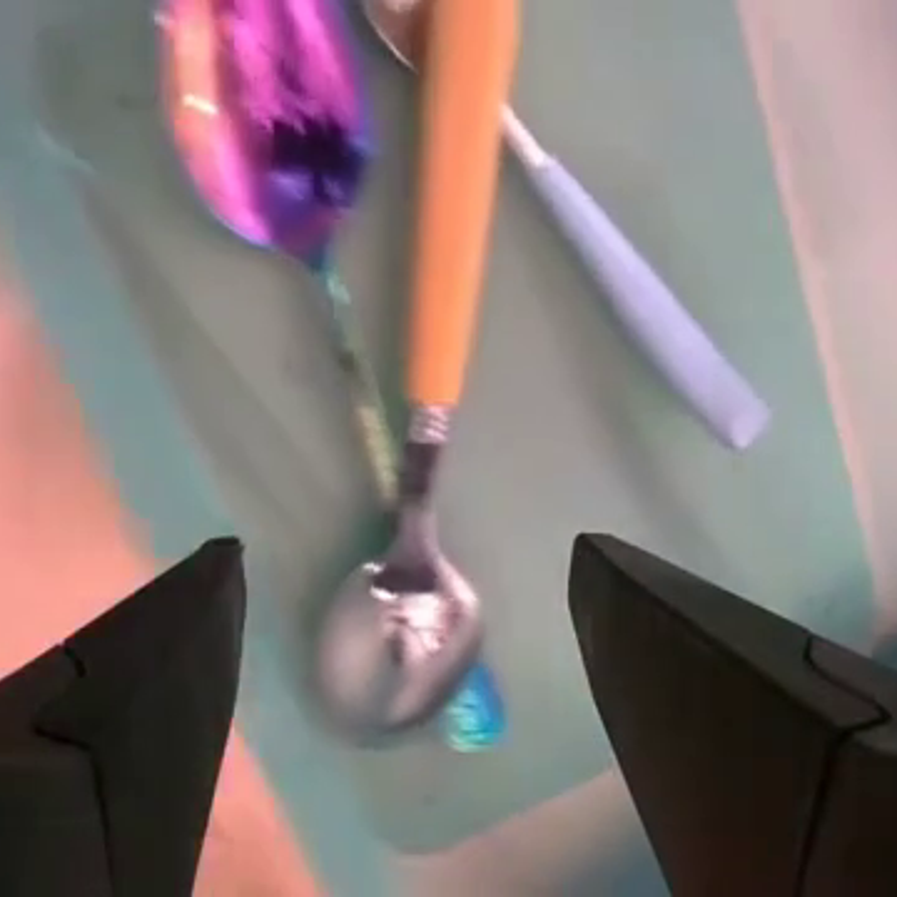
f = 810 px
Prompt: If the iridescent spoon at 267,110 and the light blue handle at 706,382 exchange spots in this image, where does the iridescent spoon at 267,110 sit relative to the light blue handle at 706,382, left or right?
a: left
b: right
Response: b: right

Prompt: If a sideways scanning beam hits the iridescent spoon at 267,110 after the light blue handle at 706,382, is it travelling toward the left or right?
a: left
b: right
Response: a: left

